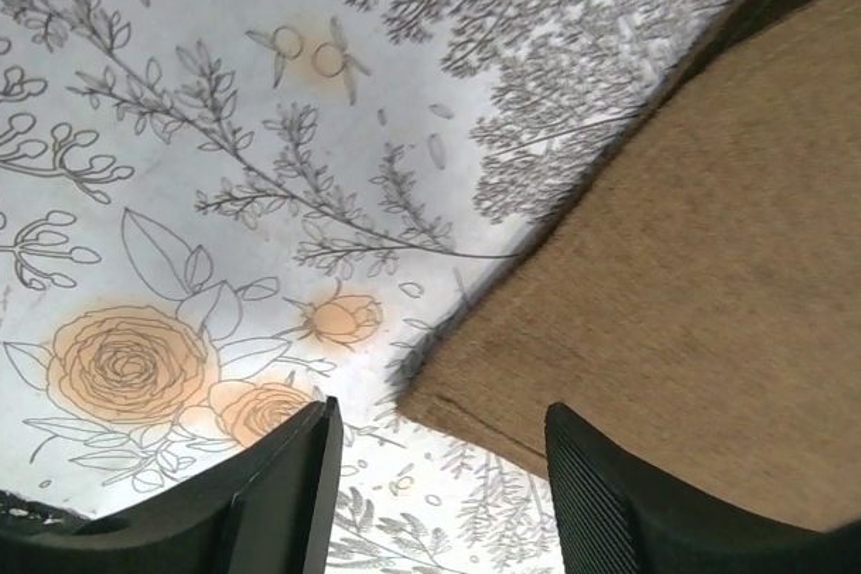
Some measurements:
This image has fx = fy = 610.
distance left right from fingers to the floral table cover at 201,188, in inches? Tell me briefly.
2.1 in left, more or less.
how far left or right do the fingers have to go to be in line with the fabric at 772,308
Answer in inches. Tell me briefly.
4.7 in right, more or less.
how far in front of the tool tip is the fabric at 772,308, along the approach
Answer in inches. Tell me briefly.
2.6 in or so.
